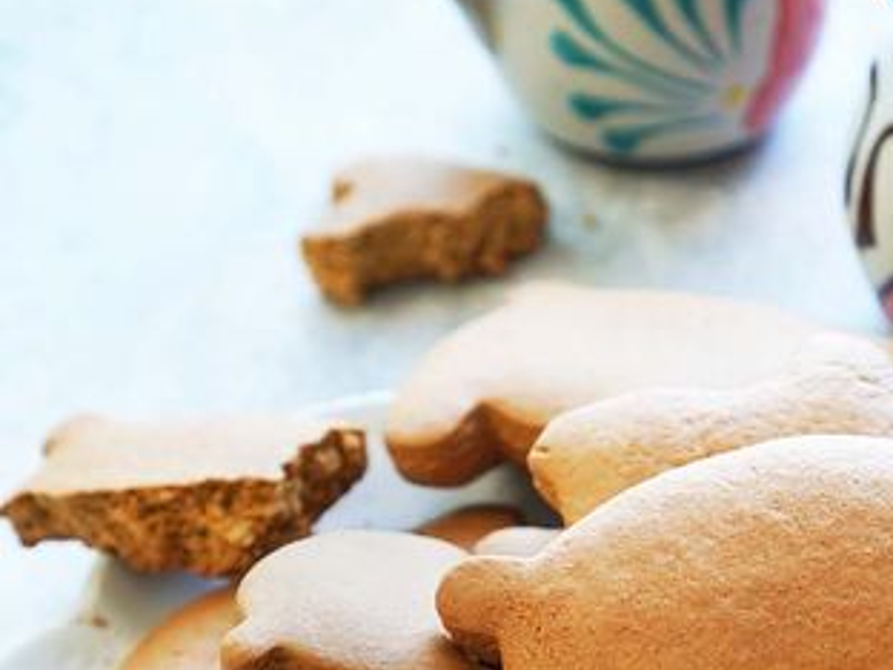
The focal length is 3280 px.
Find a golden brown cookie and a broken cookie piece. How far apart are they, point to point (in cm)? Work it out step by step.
Golden brown cookie: pixel (799, 651), depth ~ 53.7 cm
Broken cookie piece: pixel (419, 224), depth ~ 73.6 cm
Difference in the image plane ~ 12.2 cm
Depth difference = 73.6 - 53.7 = 19.9 cm
Distance = sqrt(difference in the image plane**2 + depth difference**2) = sqrt(12.2**2 + 19.9**2) = 23.3 cm
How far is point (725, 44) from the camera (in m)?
0.73
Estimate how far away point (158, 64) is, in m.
0.82
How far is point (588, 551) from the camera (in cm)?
55.1
